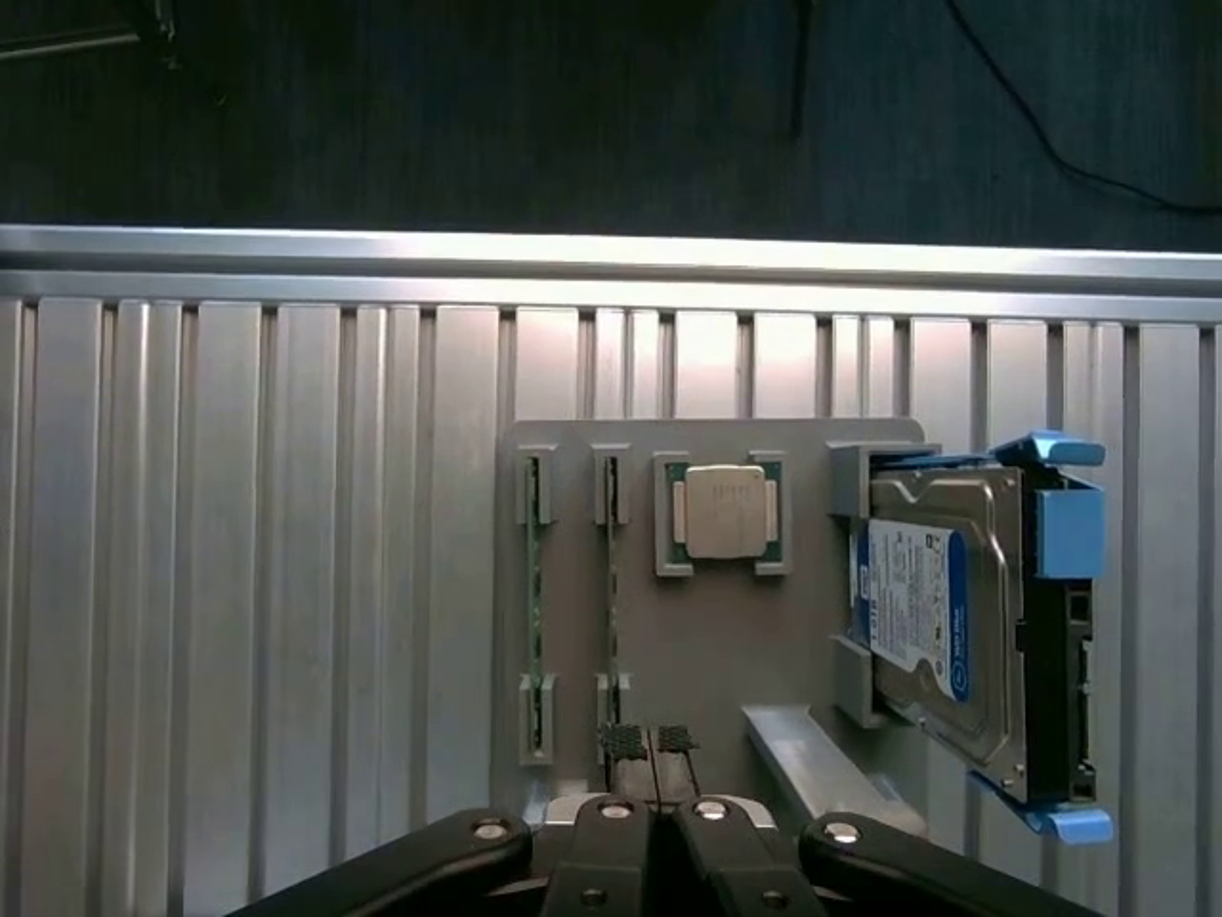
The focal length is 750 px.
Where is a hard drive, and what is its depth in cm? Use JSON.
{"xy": [978, 640], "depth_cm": 24.3}
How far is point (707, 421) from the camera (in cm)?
37.1
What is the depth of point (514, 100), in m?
1.23
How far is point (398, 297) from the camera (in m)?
0.38
